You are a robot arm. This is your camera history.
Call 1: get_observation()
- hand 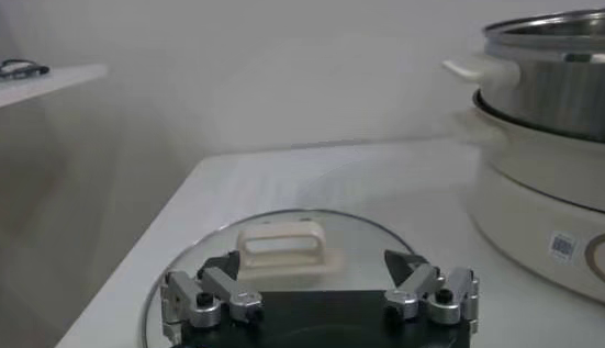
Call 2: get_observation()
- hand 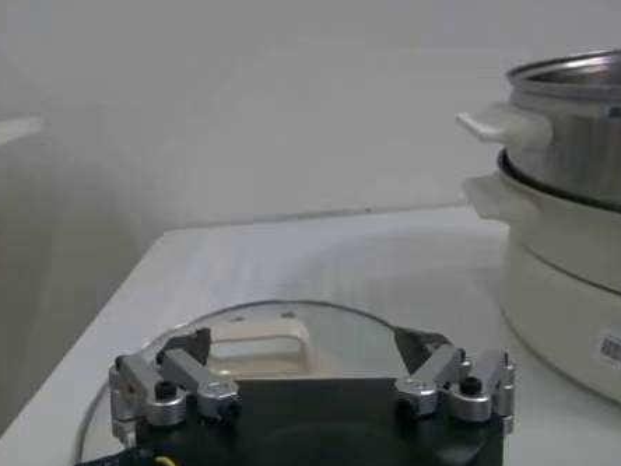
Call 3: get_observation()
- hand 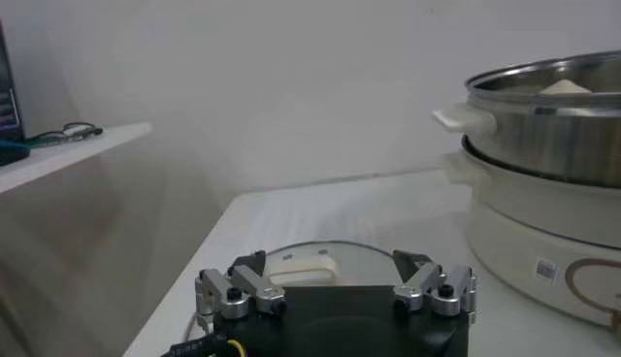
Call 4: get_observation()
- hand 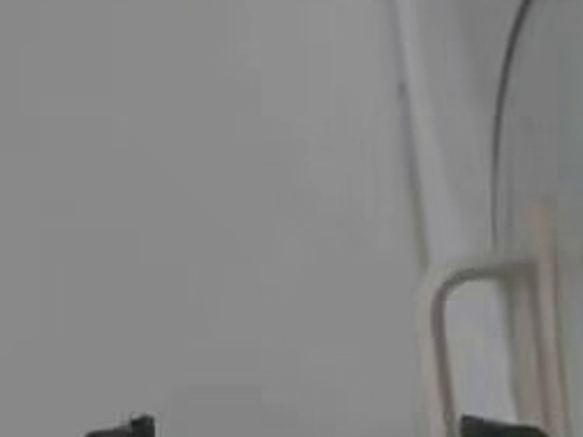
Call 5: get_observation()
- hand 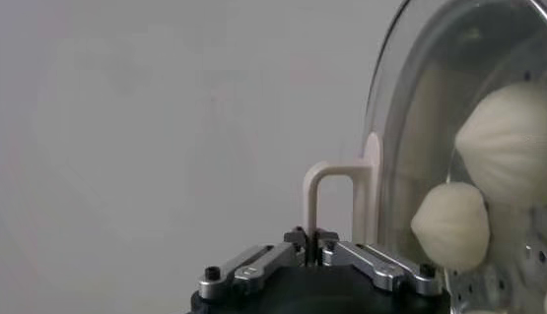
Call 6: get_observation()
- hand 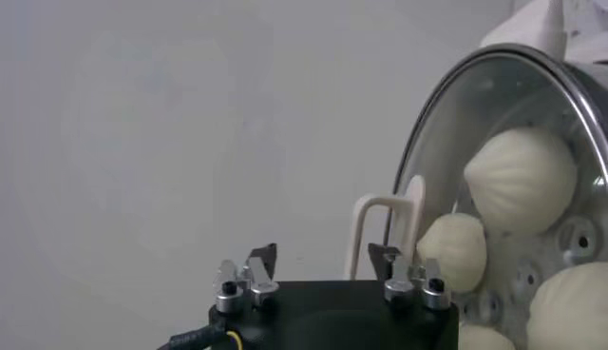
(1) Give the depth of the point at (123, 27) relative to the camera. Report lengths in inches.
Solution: 22.3in
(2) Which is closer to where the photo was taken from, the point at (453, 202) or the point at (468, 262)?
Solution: The point at (468, 262)
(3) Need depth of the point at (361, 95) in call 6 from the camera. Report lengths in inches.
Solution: 21.9in
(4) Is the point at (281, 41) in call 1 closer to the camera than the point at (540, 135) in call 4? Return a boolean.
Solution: False
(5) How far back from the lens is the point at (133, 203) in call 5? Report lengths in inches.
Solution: 22.6in
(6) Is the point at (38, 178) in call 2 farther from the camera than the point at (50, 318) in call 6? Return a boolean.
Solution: True
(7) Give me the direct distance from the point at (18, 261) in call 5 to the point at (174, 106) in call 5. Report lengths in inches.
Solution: 15.8in
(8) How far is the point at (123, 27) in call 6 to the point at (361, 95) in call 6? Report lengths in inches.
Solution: 17.9in
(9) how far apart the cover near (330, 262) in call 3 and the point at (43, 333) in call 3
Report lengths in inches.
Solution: 45.2in
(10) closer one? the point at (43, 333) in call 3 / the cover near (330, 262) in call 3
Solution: The cover near (330, 262) in call 3
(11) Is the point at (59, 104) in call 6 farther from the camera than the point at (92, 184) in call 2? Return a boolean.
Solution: False
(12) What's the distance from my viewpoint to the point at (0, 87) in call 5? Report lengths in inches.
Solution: 22.8in
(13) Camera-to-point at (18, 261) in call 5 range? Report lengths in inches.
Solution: 23.6in
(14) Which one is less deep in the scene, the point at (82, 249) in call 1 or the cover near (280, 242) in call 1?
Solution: The cover near (280, 242) in call 1
